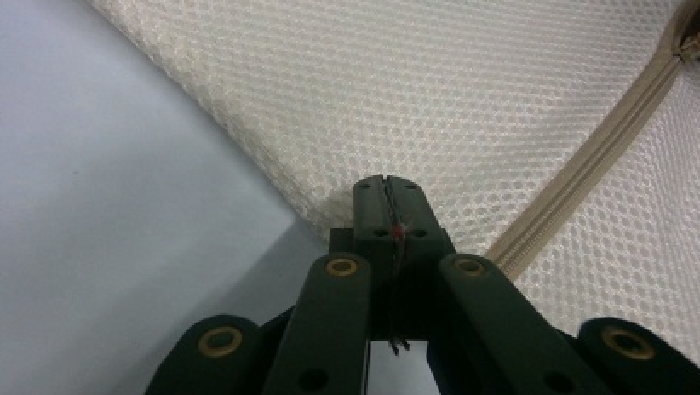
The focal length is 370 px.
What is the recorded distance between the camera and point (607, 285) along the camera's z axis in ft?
0.403

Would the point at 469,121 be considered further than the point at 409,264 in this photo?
Yes

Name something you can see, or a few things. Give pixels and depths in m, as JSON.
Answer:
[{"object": "zipper tape", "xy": [586, 169], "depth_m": 0.137}]

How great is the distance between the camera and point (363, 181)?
0.324ft

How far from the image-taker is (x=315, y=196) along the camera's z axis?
0.361 feet

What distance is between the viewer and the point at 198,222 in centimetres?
10.3

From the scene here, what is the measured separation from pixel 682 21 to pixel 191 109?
0.740 feet

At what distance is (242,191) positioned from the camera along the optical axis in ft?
0.357

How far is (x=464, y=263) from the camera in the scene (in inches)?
2.81

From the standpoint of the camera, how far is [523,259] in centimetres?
10.8

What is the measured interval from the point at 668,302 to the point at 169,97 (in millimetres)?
181

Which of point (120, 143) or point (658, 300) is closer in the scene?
point (120, 143)

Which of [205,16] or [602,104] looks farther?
[602,104]

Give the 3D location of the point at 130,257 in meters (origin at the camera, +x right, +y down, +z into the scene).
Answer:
(-0.058, 0.016, 0.097)

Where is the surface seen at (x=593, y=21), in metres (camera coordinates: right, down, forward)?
(0.112, -0.081, 0.168)

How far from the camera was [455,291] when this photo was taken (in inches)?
2.50

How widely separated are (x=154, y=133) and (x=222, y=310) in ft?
0.181
